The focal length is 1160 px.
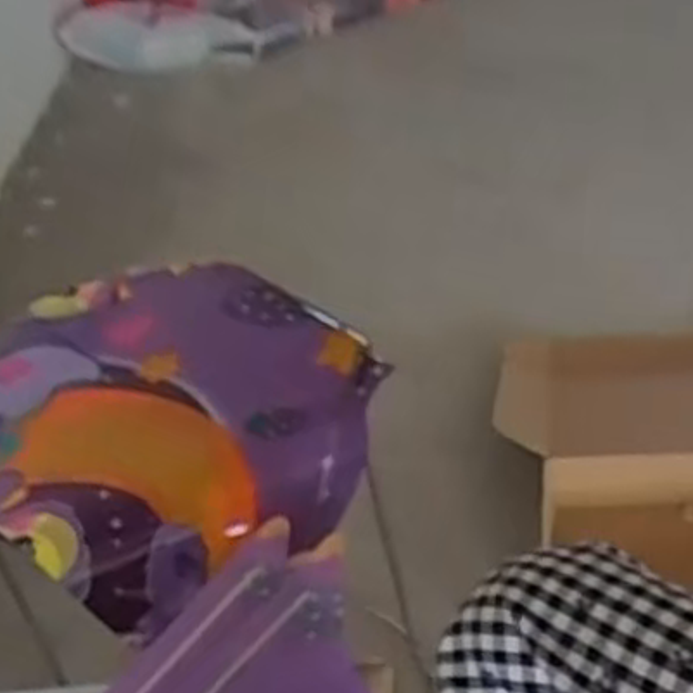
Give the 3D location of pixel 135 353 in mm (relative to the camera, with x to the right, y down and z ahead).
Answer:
(-174, 8, 992)

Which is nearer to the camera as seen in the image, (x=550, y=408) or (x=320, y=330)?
(x=320, y=330)

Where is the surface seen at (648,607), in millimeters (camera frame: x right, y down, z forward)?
(143, 123, 529)

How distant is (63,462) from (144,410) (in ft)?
0.237

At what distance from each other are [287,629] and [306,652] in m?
0.017

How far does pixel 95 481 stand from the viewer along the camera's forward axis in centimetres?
83.5

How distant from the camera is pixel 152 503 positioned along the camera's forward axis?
0.813 metres

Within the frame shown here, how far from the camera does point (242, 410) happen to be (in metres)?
0.886

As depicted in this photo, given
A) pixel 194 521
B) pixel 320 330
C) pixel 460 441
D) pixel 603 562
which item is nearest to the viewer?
pixel 603 562

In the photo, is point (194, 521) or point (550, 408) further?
point (550, 408)

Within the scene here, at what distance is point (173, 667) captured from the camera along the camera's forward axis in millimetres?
622

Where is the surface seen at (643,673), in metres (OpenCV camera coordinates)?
(0.135, 0.149, 0.507)

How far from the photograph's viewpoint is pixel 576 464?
1315mm

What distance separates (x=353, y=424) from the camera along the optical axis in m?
0.880

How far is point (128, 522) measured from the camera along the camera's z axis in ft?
2.642

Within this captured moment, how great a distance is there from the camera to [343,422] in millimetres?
875

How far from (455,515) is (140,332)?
1.952ft

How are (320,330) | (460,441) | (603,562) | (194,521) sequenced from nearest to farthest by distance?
1. (603,562)
2. (194,521)
3. (320,330)
4. (460,441)

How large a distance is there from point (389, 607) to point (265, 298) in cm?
43.6

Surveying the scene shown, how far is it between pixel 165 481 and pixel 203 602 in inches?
6.60

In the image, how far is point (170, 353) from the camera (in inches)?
38.31

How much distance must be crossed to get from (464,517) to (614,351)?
341 mm

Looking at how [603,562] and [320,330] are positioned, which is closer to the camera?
[603,562]
